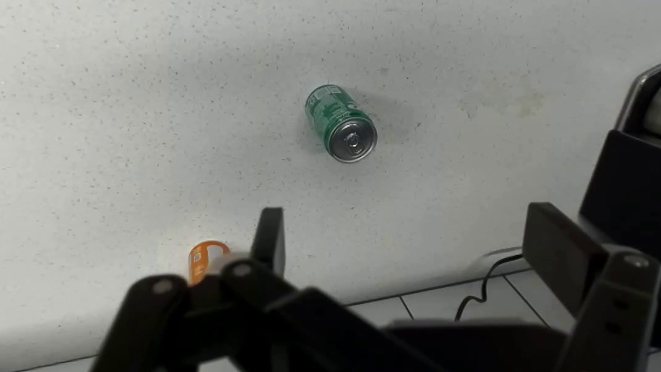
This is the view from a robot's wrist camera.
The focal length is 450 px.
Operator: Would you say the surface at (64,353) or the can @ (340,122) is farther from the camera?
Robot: The surface at (64,353)
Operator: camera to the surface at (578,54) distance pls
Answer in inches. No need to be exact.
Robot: ~24 in
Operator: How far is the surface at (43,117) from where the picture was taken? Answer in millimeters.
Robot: ~465 mm
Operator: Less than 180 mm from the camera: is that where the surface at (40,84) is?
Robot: No
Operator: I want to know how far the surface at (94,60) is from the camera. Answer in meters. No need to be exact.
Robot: ~0.45 m
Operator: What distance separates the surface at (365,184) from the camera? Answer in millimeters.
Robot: ~634 mm
